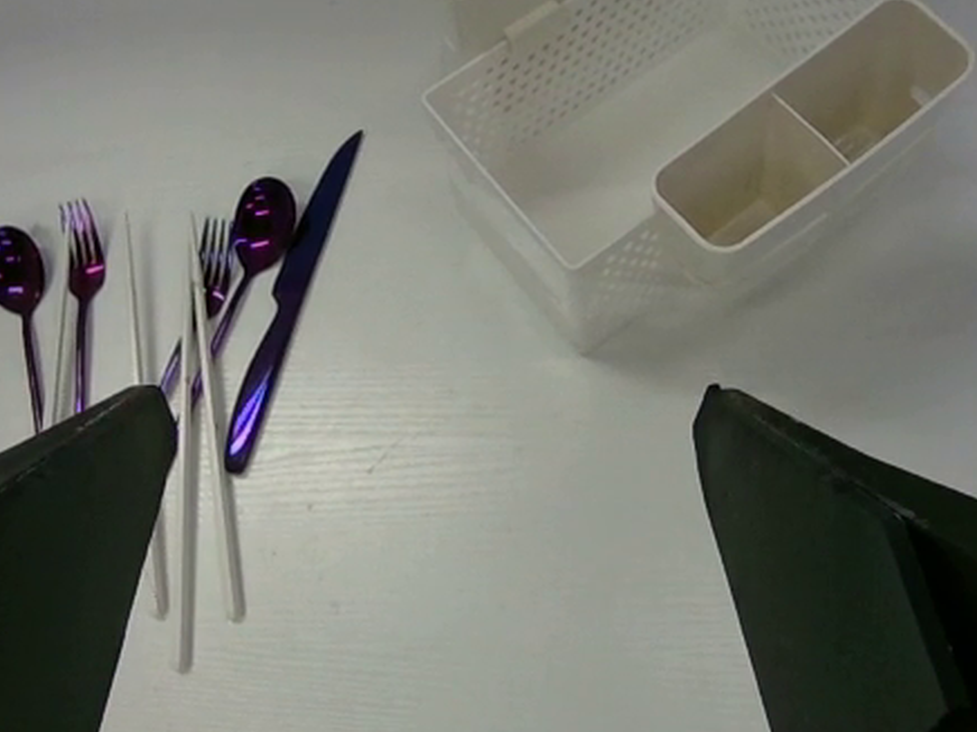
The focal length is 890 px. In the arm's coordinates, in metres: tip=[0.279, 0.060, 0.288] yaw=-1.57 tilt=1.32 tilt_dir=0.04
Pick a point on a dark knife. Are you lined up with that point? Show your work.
Dark knife: at (292, 285)
Going straight down, the gripper lands at: (551, 602)
Gap right in the image ≈ -0.135 m
Gap up in the image ≈ 0.173 m
Image right, in the arm's axes = (cos(yaw), sin(yaw)) = (cos(-1.57), sin(-1.57)) = (0.001, -1.000)
Image up, in the arm's axes = (-sin(yaw), cos(yaw)) = (1.000, 0.001)
Move = gap right × image right + gap up × image up = -0.135 × (0.001, -1.000) + 0.173 × (1.000, 0.001) = (0.173, 0.135) m
Target = tip + move = (0.279, 0.060) + (0.173, 0.135) = (0.452, 0.195) m
Length of the move = √(0.173² + 0.135²) = 0.219 m
Lined up (within 0.02 m)? 0.219 ≥ 0.02, so no
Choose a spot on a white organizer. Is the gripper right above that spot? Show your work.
White organizer: at (671, 128)
Going straight down, the gripper lands at: (551, 602)
Gap right in the image ≈ 0.083 m
Gap up in the image ≈ 0.250 m
Image right, in the arm's axes = (cos(yaw), sin(yaw)) = (cos(-1.57), sin(-1.57)) = (0.001, -1.000)
Image up, in the arm's axes = (-sin(yaw), cos(yaw)) = (1.000, 0.001)
Move = gap right × image right + gap up × image up = 0.083 × (0.001, -1.000) + 0.250 × (1.000, 0.001) = (0.250, -0.083) m
Target = tip + move = (0.279, 0.060) + (0.250, -0.083) = (0.529, -0.023) m
Length of the move = √(0.250² + (-0.083)²) = 0.263 m
Lined up (within 0.02 m)? 0.263 ≥ 0.02, so no
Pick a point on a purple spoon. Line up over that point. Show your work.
Purple spoon: at (10, 258)
Going straight down, the gripper lands at: (551, 602)
Gap right in the image ≈ -0.306 m
Gap up in the image ≈ 0.197 m
Image right, in the arm's axes = (cos(yaw), sin(yaw)) = (cos(-1.57), sin(-1.57)) = (0.001, -1.000)
Image up, in the arm's axes = (-sin(yaw), cos(yaw)) = (1.000, 0.001)
Move = gap right × image right + gap up × image up = -0.306 × (0.001, -1.000) + 0.197 × (1.000, 0.001) = (0.197, 0.306) m
Target = tip + move = (0.279, 0.060) + (0.197, 0.306) = (0.476, 0.366) m
Length of the move = √(0.197² + 0.306²) = 0.364 m
Lined up before the move (within 0.02 m)? 0.364 ≥ 0.02, so no
